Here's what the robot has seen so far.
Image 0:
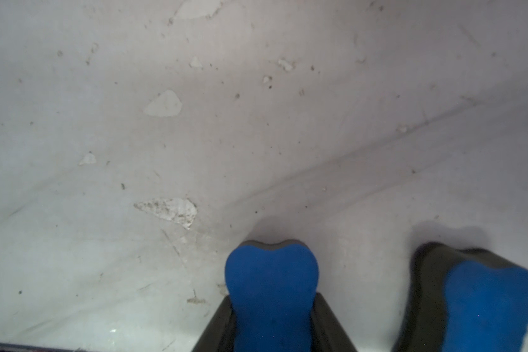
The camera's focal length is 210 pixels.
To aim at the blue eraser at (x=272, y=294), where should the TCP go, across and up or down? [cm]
Left: 0.0cm; up: 1.5cm
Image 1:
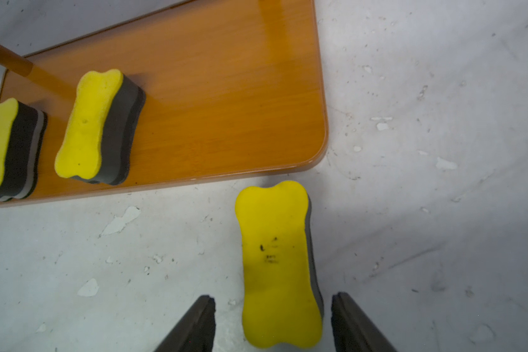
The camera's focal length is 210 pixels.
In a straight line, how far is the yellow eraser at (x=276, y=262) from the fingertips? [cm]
1.7cm
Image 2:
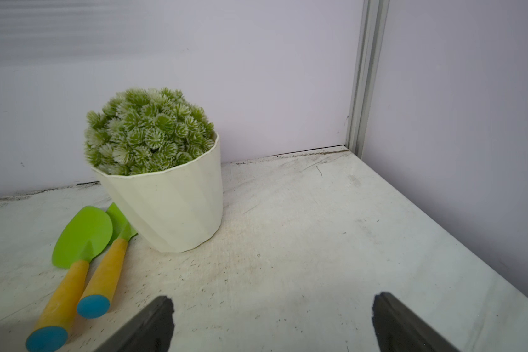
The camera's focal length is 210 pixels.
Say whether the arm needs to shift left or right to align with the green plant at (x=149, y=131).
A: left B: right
A
